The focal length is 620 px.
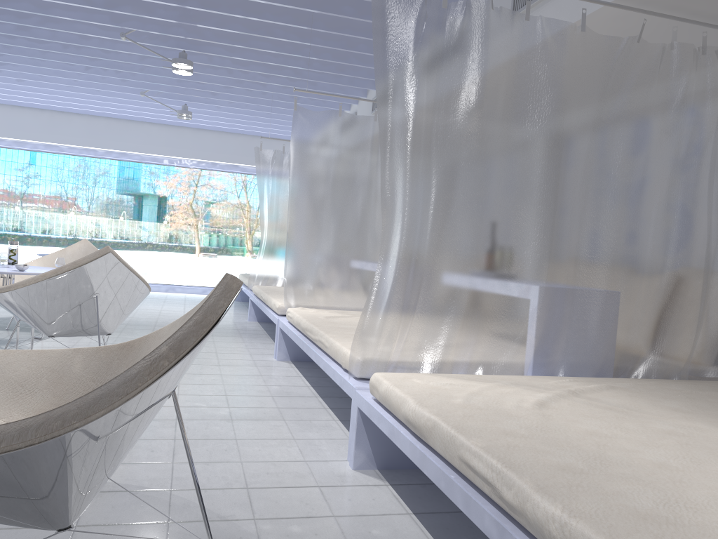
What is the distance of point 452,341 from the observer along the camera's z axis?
2.49m

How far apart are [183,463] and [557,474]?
1492 mm

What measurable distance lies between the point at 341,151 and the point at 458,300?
7.92 feet

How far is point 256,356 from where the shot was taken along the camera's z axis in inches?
181

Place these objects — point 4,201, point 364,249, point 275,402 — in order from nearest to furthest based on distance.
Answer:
point 275,402, point 364,249, point 4,201

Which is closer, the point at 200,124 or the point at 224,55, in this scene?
the point at 224,55

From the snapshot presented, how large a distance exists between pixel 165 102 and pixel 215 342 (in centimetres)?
390

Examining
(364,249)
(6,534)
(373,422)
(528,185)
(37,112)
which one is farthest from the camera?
(37,112)

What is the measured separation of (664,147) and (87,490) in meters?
2.60

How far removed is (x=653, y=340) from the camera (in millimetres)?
2817

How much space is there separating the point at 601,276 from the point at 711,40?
1368 mm

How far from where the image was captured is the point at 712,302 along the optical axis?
2.92 m

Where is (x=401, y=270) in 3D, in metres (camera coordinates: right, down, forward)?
(0.16, 0.00, 2.42)

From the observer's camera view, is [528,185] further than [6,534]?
Yes

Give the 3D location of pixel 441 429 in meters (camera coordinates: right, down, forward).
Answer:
(0.22, 0.42, 1.65)

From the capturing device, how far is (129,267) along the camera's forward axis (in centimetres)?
358

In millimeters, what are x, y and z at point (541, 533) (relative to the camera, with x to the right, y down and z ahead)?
(339, 488, 1153)

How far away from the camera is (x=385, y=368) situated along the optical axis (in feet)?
7.93

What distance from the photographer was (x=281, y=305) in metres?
4.69

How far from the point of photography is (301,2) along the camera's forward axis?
4.23 m

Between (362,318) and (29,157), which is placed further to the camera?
(29,157)

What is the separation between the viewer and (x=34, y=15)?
16.6 ft

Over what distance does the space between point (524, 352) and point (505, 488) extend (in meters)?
1.34
